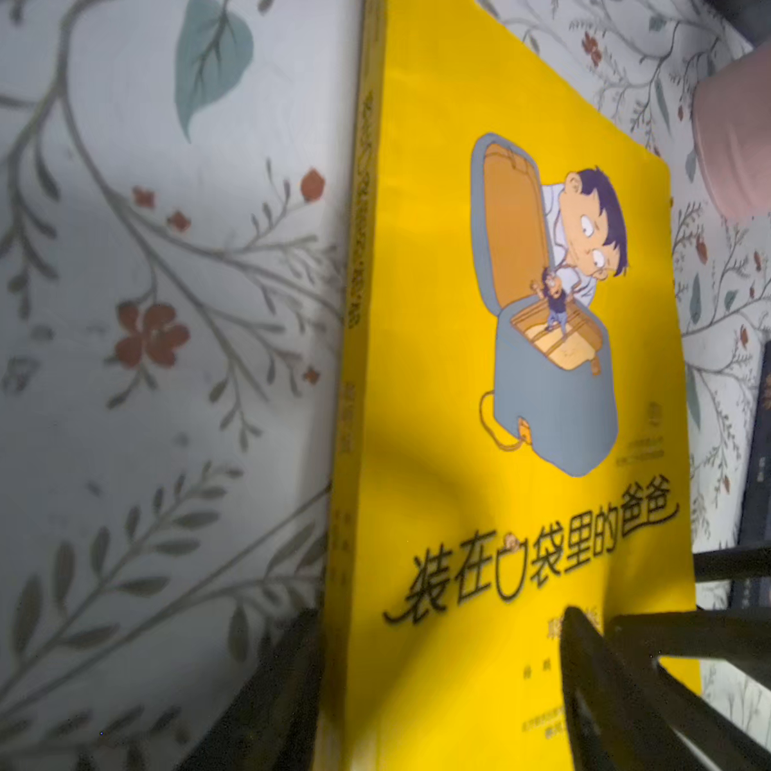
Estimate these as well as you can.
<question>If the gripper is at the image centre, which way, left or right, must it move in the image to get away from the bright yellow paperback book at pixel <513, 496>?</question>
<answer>Left</answer>
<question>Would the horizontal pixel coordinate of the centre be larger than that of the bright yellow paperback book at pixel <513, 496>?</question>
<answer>No</answer>
